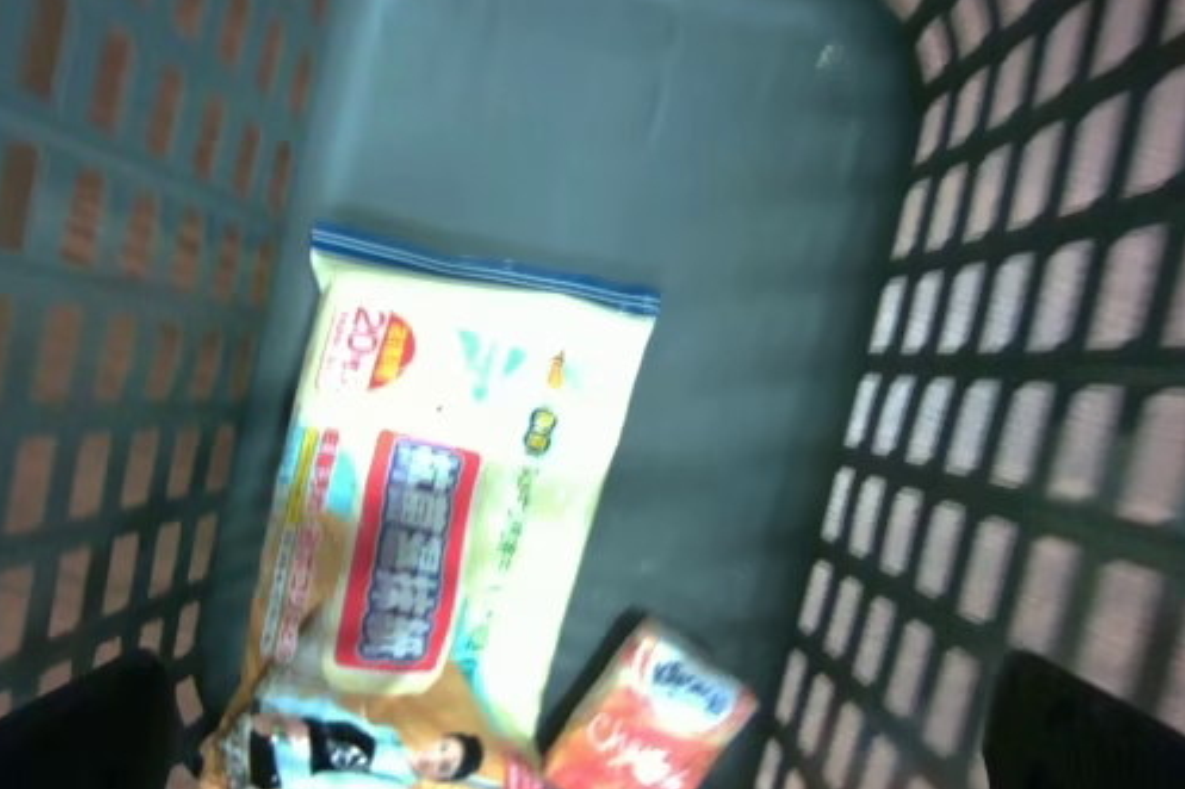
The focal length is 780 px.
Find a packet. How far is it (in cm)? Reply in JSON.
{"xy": [473, 356], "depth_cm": 29.6}
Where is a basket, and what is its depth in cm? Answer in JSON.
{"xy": [971, 454], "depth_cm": 22.1}
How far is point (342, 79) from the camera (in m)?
0.307
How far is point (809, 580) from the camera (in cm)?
30.4
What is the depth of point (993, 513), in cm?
20.6
